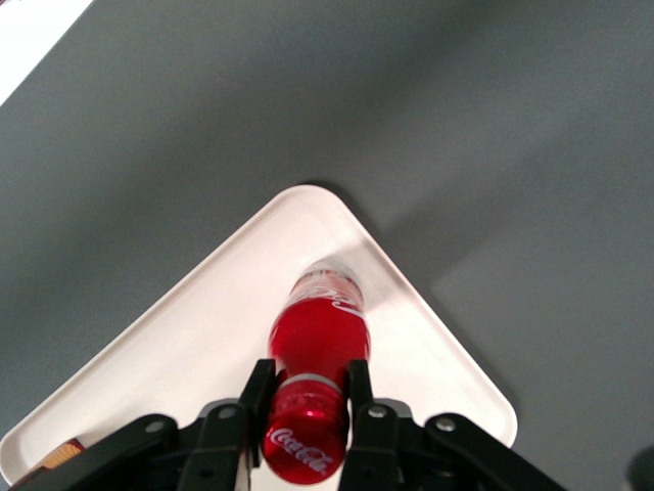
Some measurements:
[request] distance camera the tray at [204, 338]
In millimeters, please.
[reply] 310 millimeters
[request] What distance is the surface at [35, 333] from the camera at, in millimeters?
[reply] 319 millimeters
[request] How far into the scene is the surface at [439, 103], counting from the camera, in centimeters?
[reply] 28.0 centimeters
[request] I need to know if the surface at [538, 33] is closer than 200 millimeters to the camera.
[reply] no
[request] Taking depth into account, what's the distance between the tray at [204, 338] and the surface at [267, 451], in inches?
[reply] 8.2 inches
